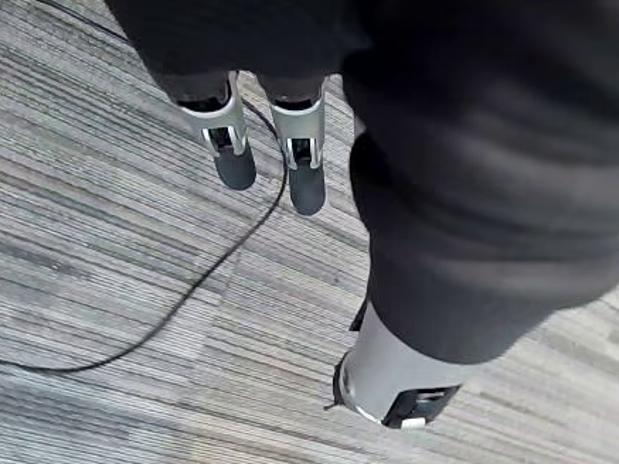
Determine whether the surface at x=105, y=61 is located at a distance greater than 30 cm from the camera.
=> yes
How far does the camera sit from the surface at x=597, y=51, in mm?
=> Roughly 52 mm.
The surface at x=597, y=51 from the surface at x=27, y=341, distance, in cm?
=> 60.7 cm or so.
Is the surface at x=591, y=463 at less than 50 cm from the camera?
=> no
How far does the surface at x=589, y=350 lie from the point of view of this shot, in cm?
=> 78.4 cm.
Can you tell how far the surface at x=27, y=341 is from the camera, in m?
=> About 0.522 m from the camera.
